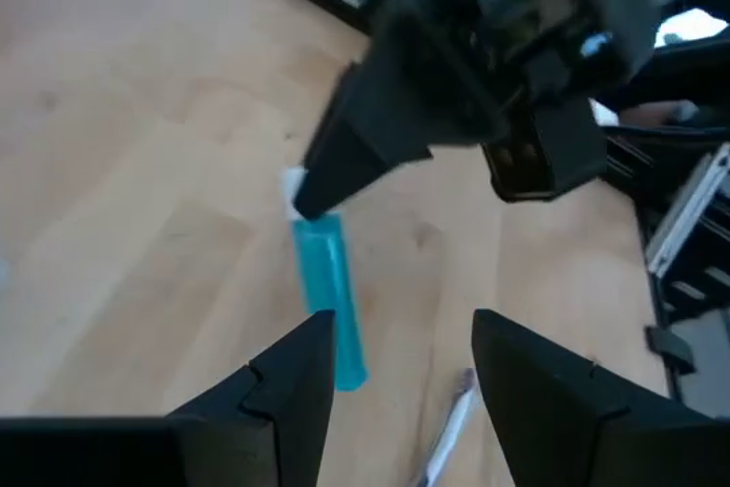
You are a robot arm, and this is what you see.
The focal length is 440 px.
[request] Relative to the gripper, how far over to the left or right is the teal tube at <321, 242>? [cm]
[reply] Left by 2.6 cm.
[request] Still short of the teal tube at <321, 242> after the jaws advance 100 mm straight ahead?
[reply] No.
